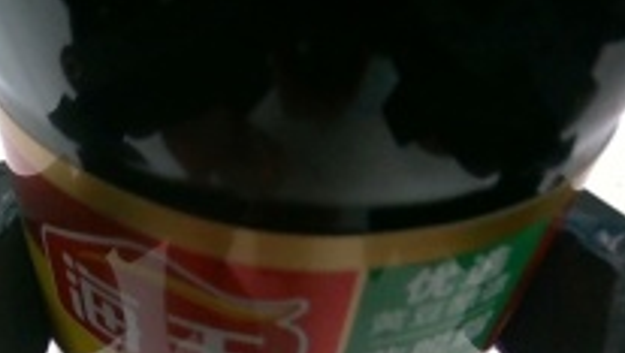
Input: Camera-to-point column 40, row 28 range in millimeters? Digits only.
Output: 49
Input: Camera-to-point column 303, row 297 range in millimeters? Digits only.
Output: 61
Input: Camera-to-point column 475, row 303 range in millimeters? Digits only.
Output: 70
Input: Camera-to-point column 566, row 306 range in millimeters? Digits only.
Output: 87
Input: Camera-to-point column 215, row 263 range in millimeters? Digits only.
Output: 59
